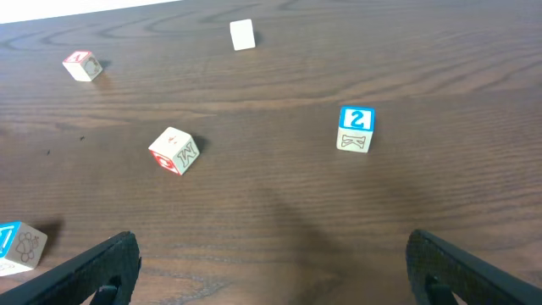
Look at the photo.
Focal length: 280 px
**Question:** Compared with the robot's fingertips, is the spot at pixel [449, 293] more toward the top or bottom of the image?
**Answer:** Bottom

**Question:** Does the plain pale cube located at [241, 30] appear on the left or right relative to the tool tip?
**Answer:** left

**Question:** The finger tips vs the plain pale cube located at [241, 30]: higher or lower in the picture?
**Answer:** Lower

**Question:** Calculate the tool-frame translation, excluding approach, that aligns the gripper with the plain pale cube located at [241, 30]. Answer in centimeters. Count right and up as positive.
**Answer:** [-4.0, 6.5]

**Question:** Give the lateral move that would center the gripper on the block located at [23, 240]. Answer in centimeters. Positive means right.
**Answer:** -19.7

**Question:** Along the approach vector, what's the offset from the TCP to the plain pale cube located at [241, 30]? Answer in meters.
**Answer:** 0.350

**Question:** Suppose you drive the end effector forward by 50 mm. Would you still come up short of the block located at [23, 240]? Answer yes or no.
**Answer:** Yes

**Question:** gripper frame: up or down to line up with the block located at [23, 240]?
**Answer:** down

